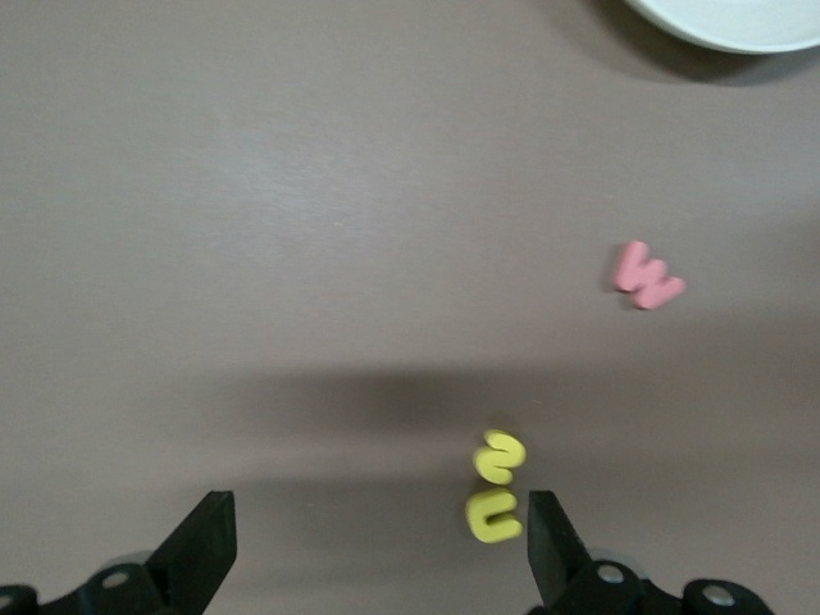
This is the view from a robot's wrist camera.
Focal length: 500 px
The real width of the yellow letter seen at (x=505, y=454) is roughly 2.0 cm.
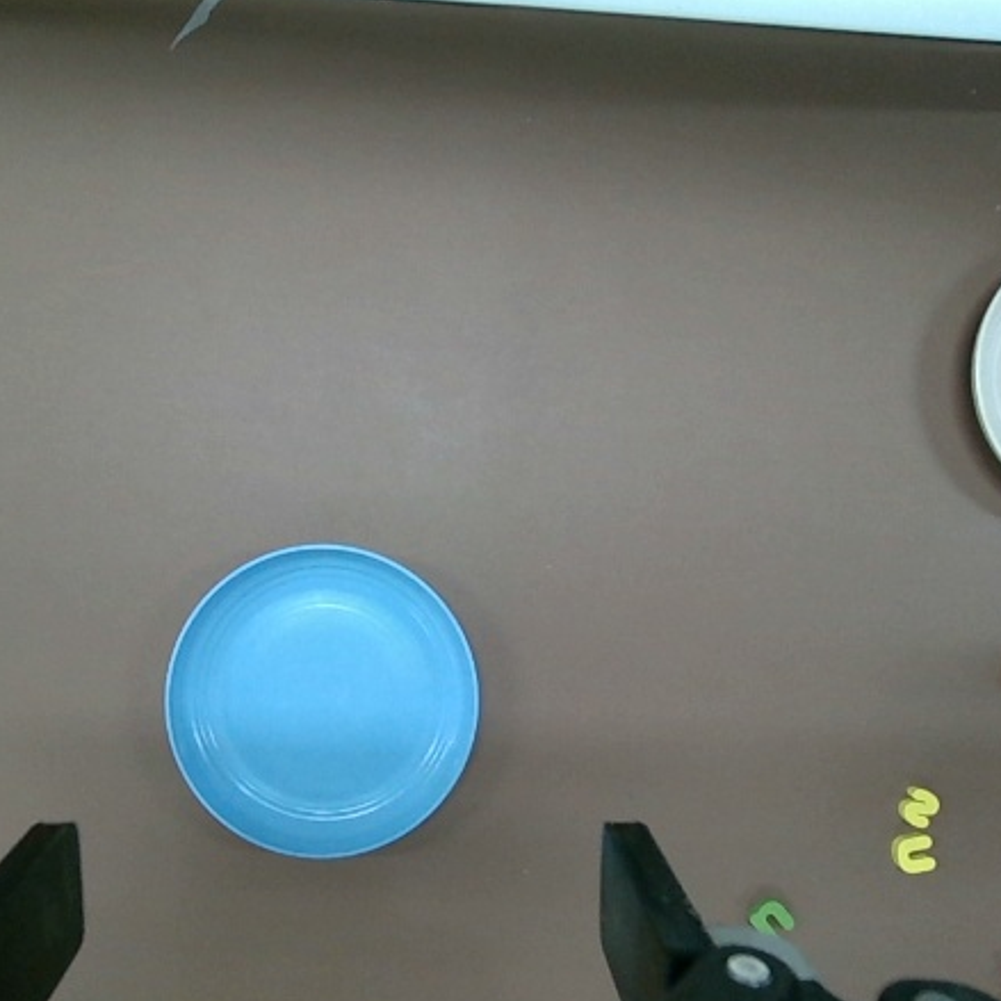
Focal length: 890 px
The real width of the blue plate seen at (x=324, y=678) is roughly 19.7 cm.
